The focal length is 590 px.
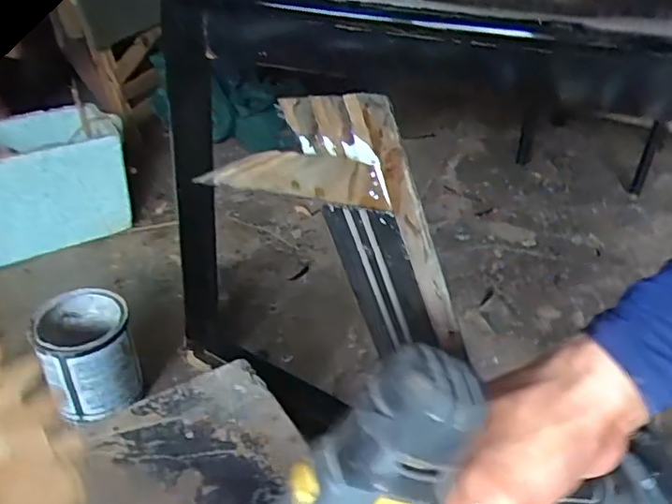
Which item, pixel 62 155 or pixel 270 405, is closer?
pixel 270 405

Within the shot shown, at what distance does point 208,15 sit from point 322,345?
0.73 metres

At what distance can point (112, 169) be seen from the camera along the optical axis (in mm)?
1537

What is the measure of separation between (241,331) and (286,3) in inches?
28.12

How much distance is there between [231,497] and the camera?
19.94 inches

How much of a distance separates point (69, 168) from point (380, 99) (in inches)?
54.30

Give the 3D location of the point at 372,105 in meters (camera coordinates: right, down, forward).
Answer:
(0.019, -0.075, 0.301)

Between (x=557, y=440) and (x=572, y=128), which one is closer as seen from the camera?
(x=557, y=440)

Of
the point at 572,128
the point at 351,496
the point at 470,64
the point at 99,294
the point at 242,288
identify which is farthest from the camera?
the point at 572,128

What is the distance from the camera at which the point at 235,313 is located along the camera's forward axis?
4.335 ft

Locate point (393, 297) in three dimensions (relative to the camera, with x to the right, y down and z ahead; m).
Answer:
(0.036, 0.029, 0.372)

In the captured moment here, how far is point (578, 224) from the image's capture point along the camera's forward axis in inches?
64.66

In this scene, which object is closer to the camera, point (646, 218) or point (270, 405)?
point (270, 405)

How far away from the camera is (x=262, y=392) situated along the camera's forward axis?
1.979 feet

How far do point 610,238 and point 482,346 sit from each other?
582 millimetres

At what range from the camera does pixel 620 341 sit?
26.1cm

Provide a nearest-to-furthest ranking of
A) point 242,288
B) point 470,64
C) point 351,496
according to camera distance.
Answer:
point 351,496, point 470,64, point 242,288

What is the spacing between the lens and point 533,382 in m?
0.27

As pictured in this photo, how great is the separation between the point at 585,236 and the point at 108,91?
5.161ft

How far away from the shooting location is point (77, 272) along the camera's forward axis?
143.4 centimetres

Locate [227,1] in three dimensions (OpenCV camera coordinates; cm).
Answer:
(-14.4, -33.4, 78.7)

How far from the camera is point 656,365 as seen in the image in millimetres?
259

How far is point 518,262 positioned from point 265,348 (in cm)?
68.7
